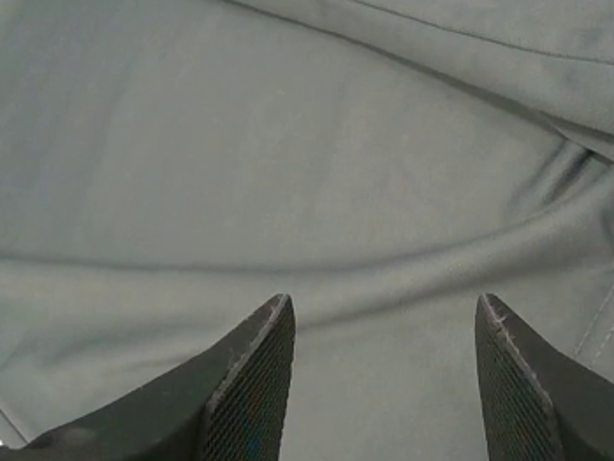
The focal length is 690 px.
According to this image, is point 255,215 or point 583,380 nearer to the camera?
point 583,380

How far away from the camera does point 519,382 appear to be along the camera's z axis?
9.5 centimetres

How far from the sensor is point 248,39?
321 mm

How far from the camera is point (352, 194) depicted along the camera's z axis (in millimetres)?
274

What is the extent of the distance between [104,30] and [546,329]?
281 mm

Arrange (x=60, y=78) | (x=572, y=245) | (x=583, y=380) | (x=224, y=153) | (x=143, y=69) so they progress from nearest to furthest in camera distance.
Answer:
1. (x=583, y=380)
2. (x=572, y=245)
3. (x=224, y=153)
4. (x=143, y=69)
5. (x=60, y=78)

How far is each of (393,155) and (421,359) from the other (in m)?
0.078

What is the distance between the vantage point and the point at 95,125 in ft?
1.214

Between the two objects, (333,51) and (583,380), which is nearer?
(583,380)

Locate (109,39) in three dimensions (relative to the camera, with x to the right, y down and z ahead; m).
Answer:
(-0.103, -0.101, 0.378)

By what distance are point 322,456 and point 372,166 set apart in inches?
4.43

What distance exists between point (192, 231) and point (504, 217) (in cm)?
14.5

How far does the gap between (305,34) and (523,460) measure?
243 millimetres

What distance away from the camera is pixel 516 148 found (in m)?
0.239

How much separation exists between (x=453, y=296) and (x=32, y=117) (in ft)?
0.894

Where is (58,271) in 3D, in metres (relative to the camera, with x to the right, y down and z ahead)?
(-0.124, 0.021, 0.366)

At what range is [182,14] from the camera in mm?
350

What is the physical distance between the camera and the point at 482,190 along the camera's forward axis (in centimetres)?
24.3

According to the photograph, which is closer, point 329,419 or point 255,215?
point 329,419

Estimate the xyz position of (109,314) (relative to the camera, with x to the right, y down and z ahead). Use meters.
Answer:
(-0.092, 0.039, 0.340)

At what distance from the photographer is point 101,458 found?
0.221 feet

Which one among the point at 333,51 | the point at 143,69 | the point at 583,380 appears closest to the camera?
the point at 583,380

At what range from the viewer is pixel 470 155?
0.248 m
